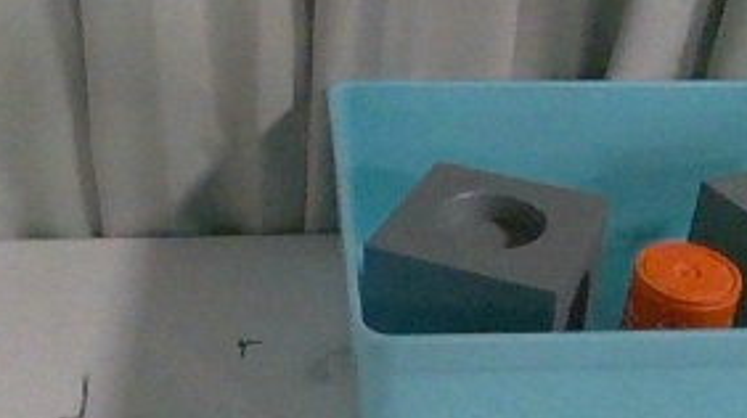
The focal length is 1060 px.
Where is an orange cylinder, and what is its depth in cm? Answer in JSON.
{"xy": [682, 284], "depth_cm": 44.8}
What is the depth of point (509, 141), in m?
0.590
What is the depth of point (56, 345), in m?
0.540
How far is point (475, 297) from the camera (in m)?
0.448
